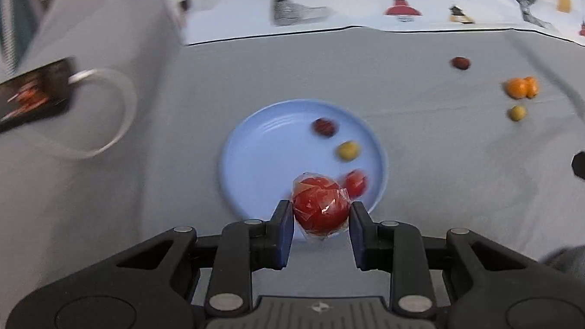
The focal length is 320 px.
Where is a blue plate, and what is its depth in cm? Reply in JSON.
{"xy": [275, 145], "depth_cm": 41.5}
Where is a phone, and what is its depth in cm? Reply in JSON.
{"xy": [52, 94], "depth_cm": 23.8}
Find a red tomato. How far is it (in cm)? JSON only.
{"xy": [354, 182], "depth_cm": 36.9}
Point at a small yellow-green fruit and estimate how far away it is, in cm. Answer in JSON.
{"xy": [350, 149], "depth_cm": 40.2}
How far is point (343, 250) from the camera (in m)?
0.337
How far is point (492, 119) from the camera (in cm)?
46.9
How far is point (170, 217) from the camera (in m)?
0.346
